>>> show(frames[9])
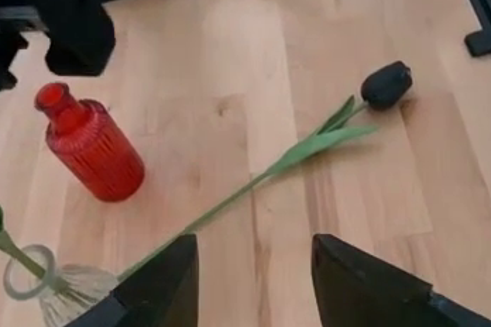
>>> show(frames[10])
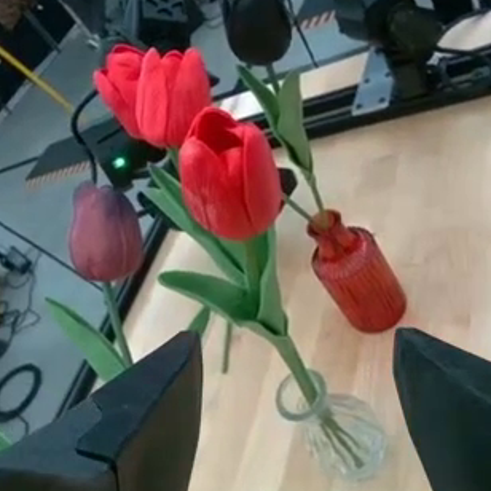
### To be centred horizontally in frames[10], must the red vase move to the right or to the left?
left

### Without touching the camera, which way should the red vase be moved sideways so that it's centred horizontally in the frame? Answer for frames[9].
right

